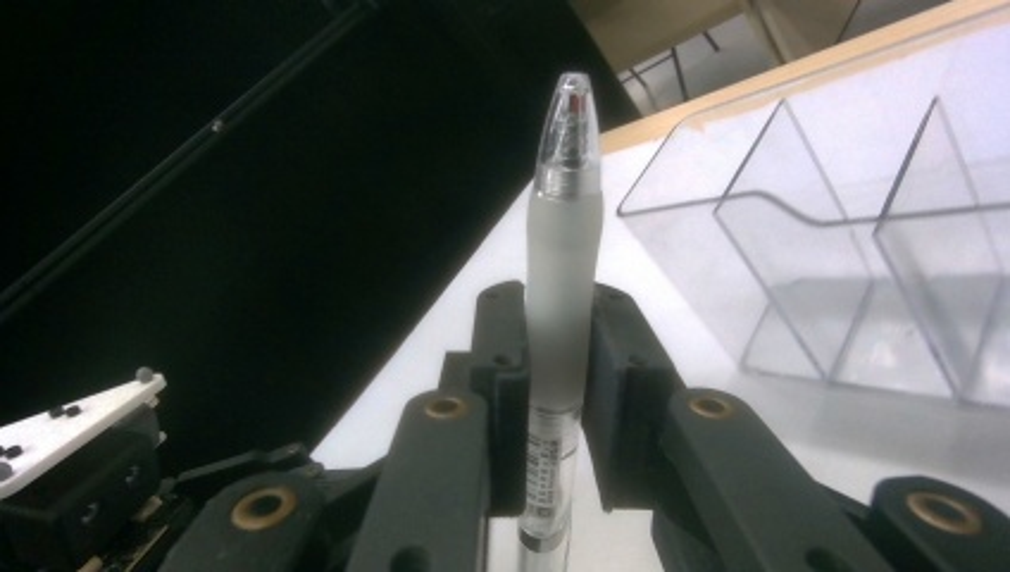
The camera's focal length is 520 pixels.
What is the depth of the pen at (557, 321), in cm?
8.4
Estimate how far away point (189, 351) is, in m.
1.069
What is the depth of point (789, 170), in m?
0.188
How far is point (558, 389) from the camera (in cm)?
8.9
